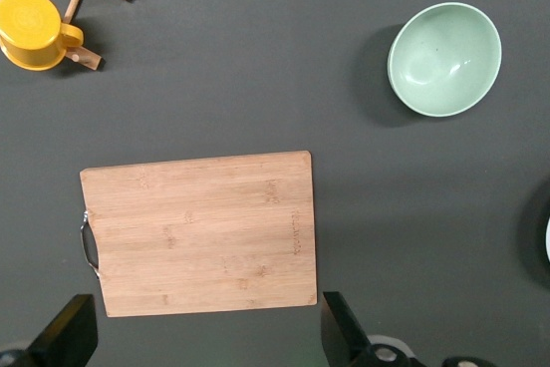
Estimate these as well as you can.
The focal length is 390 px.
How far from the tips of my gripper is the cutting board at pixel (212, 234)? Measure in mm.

About 406 millimeters.

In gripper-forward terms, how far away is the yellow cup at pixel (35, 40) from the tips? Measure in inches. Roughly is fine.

About 11 inches.

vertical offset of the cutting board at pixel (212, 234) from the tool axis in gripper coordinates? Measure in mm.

Down by 66 millimeters.

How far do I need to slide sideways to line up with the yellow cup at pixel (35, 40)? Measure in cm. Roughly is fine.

Left by 21 centimeters.

